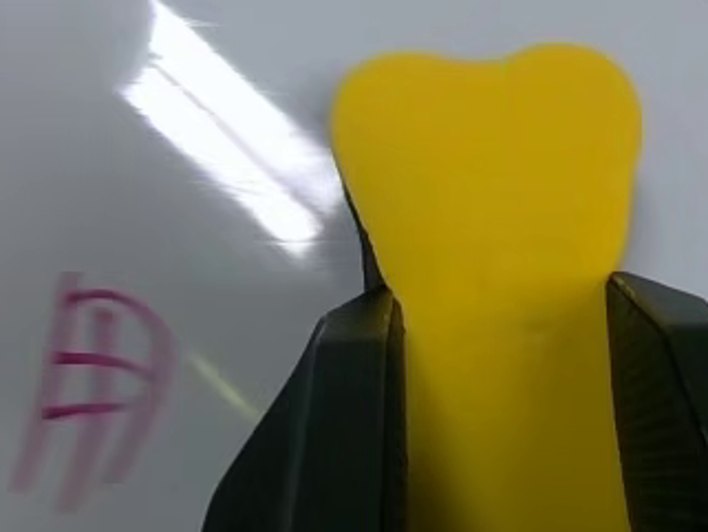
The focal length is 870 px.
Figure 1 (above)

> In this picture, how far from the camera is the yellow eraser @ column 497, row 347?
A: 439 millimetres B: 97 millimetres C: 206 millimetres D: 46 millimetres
B
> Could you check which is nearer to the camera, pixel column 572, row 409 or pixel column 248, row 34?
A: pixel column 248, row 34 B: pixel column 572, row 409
B
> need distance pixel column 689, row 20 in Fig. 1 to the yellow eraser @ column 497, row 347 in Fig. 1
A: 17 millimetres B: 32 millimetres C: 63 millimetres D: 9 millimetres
C
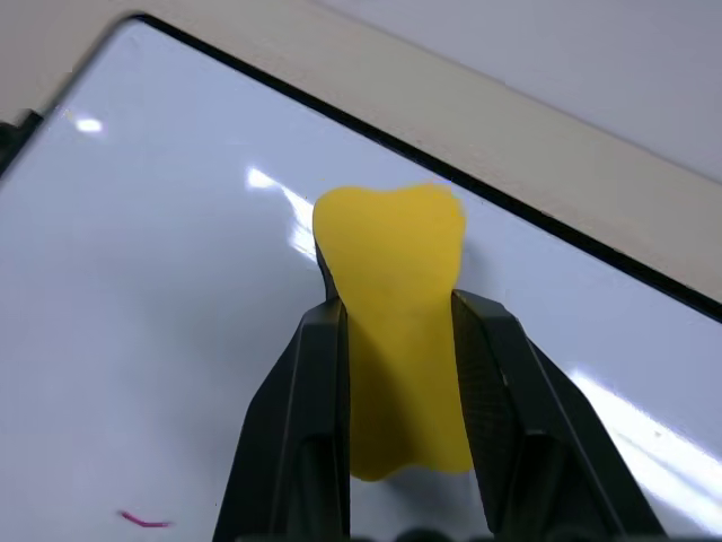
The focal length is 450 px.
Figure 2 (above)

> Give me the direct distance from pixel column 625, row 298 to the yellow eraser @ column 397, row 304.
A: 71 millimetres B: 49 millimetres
A
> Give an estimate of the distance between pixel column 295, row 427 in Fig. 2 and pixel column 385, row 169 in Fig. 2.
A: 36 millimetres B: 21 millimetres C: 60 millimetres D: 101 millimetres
D
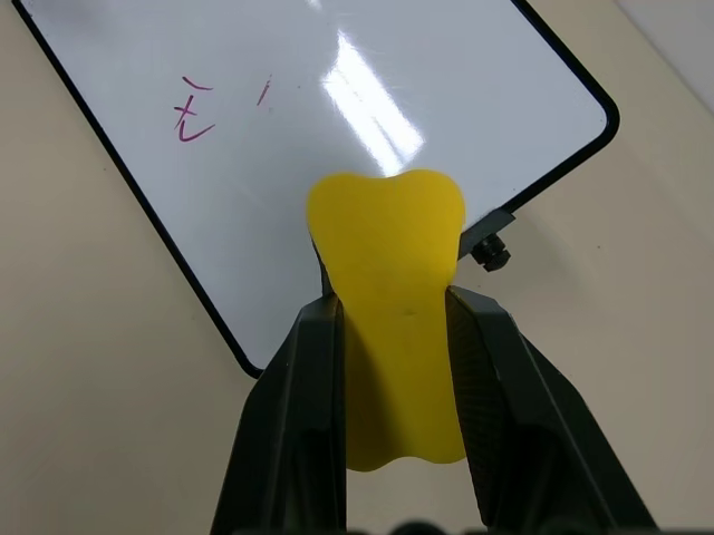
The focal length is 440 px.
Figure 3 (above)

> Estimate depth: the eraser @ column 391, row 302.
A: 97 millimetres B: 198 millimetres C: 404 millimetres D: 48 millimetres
A
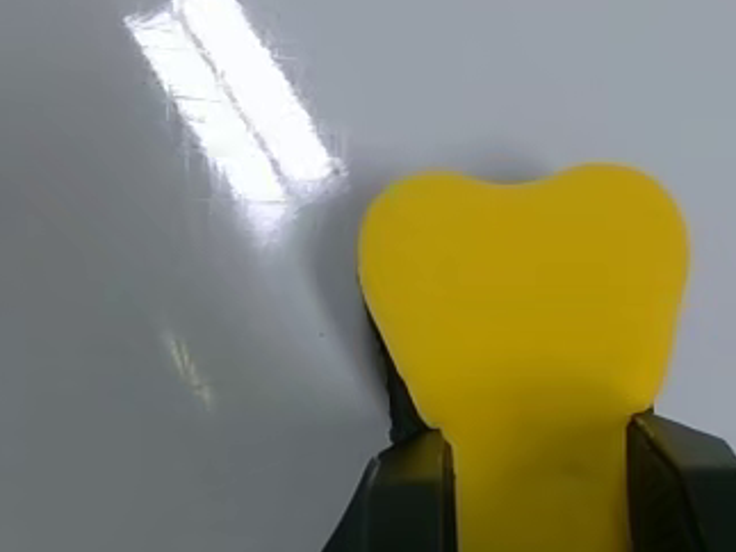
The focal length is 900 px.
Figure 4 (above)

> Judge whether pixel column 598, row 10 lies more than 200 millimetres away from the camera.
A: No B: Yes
A
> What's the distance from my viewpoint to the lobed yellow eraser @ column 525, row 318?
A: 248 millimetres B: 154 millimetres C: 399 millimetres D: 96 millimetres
D
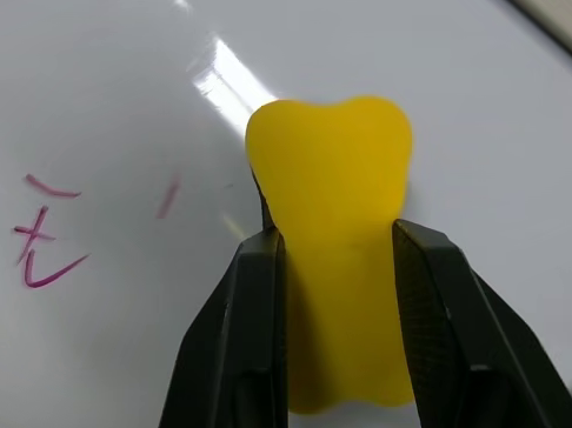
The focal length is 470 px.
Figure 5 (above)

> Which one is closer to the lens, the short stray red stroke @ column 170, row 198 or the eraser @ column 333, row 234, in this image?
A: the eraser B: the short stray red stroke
A
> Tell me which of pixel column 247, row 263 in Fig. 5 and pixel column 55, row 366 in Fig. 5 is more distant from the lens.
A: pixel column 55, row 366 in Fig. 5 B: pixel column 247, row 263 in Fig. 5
A
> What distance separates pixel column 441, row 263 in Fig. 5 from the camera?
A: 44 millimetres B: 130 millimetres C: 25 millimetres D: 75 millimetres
D
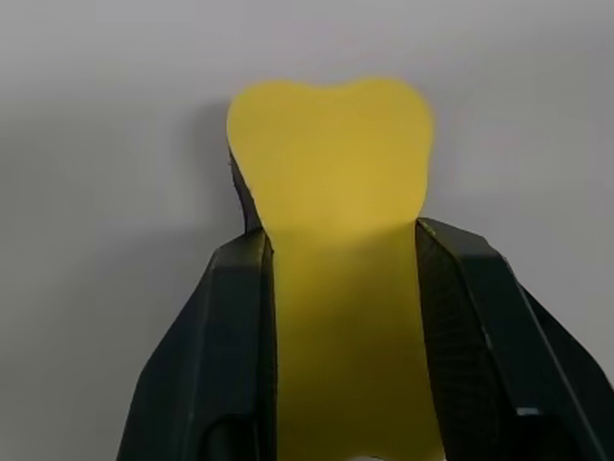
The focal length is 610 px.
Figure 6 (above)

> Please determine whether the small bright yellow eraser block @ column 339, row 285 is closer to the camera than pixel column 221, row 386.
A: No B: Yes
A
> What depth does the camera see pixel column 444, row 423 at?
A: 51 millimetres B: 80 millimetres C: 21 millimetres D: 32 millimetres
B
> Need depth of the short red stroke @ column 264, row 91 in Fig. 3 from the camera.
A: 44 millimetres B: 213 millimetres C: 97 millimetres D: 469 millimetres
B
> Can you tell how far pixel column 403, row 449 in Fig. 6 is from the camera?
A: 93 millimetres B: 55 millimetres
A
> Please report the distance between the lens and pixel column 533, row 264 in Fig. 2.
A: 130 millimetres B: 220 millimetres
A
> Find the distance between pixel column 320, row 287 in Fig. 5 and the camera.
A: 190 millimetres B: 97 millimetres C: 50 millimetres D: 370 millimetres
B
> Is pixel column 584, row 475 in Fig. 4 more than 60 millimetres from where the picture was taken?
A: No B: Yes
B
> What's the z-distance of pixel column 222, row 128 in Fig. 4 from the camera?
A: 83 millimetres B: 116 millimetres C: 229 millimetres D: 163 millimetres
B
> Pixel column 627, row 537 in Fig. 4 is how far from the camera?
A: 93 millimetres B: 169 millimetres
A
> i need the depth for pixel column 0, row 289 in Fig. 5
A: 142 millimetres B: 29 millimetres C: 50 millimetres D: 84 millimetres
A
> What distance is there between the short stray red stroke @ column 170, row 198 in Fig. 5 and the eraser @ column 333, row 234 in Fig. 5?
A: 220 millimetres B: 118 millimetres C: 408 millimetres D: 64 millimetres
D
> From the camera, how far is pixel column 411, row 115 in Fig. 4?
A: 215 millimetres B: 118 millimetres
B
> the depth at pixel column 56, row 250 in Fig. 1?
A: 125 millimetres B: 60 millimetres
A
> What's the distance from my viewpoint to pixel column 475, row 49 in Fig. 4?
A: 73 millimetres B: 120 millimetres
B
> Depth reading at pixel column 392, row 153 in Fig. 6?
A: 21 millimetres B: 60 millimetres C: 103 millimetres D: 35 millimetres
C
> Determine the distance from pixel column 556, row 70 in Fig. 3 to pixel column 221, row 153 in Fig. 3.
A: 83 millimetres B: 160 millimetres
B
